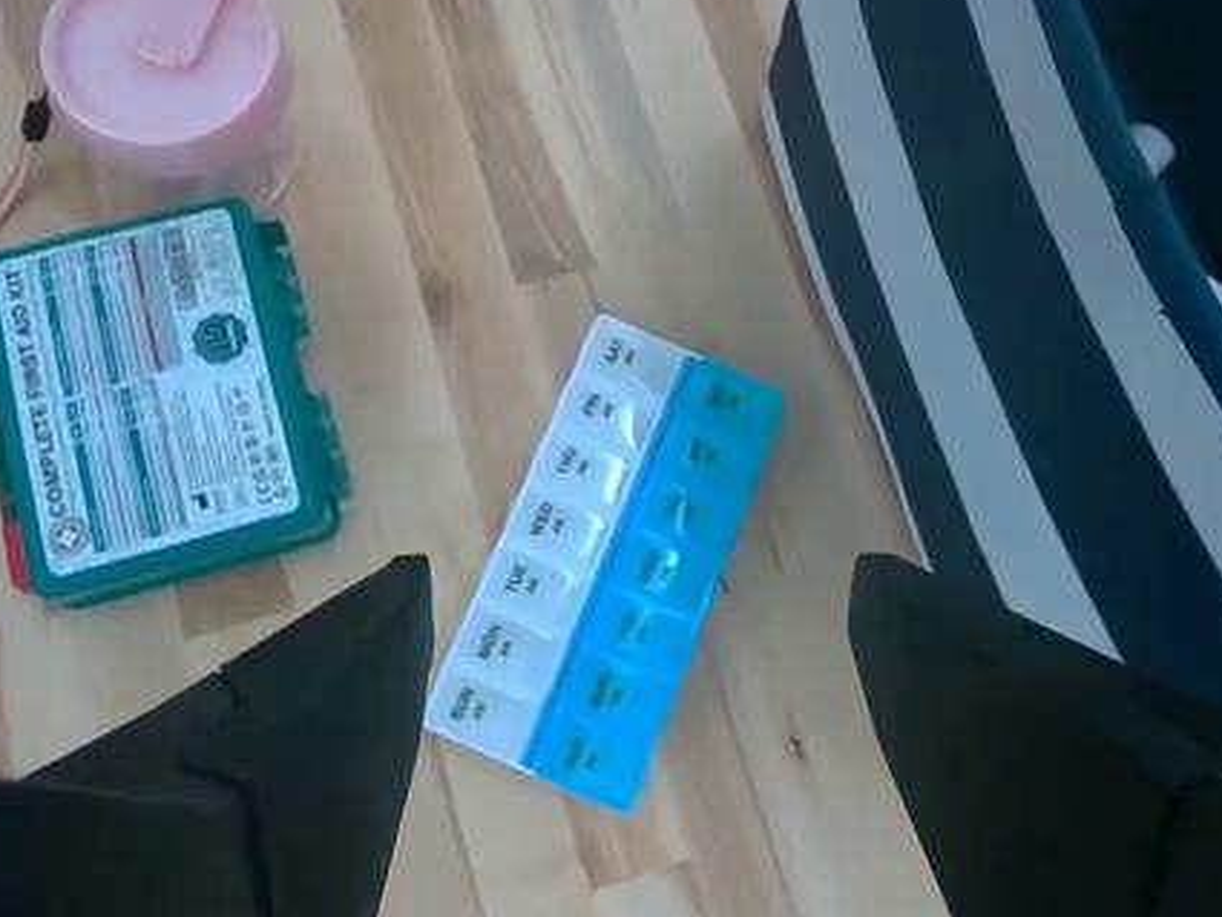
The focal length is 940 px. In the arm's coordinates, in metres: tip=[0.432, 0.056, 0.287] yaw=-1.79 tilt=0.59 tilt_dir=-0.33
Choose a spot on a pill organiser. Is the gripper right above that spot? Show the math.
Pill organiser: pixel (556, 694)
Spot straight below the gripper: (530, 636)
Offset right in the picture ≈ 0.010 m
Offset up in the picture ≈ -0.022 m
Picture right, in the arm's axes = (cos(yaw), sin(yaw)) = (cos(-1.79), sin(-1.79)) = (-0.217, -0.976)
Picture up, in the arm's axes = (-sin(yaw), cos(yaw)) = (0.976, -0.217)
Move = offset right · picture right + offset up · picture up = 0.010 · (-0.217, -0.976) + (-0.022) · (0.976, -0.217) = (-0.024, -0.005) m
Goal = tip + move = (0.432, 0.056) + (-0.024, -0.005) = (0.408, 0.051) m
Length of the move = √((-0.024)² + (-0.005)²) = 0.025 m
Lined up (within 0.02 m)? 0.025 ≥ 0.02, so no
